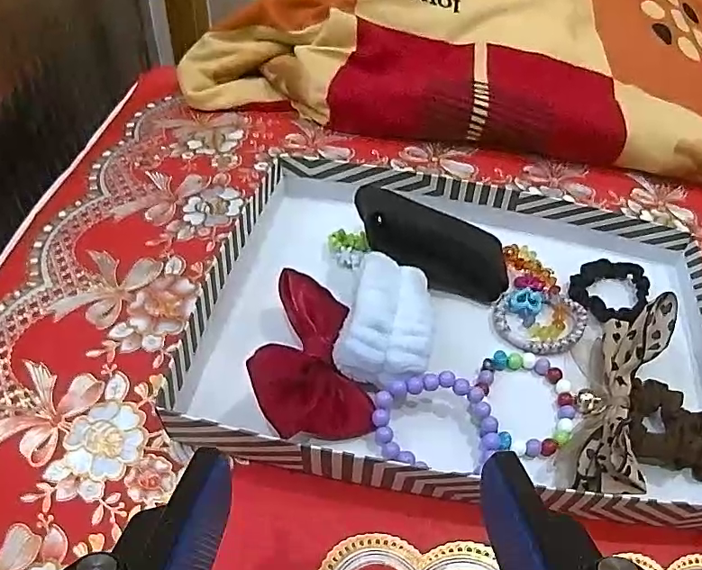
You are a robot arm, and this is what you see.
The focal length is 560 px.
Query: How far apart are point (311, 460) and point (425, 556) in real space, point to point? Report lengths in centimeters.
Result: 7.4
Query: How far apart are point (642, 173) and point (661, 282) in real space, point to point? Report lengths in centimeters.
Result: 15.7
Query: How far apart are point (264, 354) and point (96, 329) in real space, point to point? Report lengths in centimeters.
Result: 14.6
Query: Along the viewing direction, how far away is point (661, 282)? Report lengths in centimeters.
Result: 38.2
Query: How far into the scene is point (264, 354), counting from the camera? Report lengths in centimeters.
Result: 26.4
